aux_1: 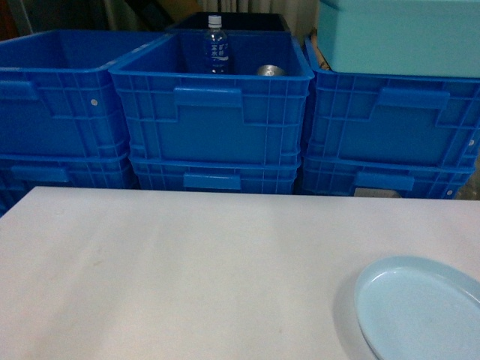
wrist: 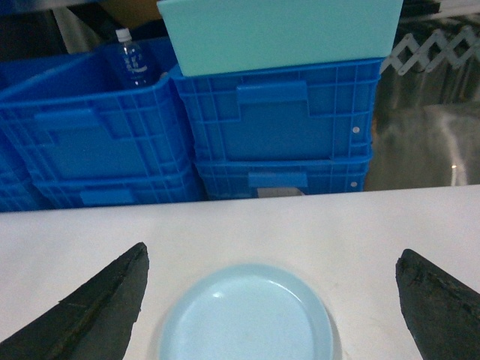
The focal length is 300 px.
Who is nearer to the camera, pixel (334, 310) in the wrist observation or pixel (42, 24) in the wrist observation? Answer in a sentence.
Between pixel (334, 310) in the wrist observation and pixel (42, 24) in the wrist observation, the lens is nearest to pixel (334, 310) in the wrist observation.
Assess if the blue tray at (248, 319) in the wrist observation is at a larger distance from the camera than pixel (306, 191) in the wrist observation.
Nope.
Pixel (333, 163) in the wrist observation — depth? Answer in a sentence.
Looking through the camera, pixel (333, 163) in the wrist observation is about 504mm away.
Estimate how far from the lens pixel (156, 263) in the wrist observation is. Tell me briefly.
Pixel (156, 263) in the wrist observation sits 436mm from the camera.
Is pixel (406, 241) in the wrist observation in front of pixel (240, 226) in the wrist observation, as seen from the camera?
Yep.
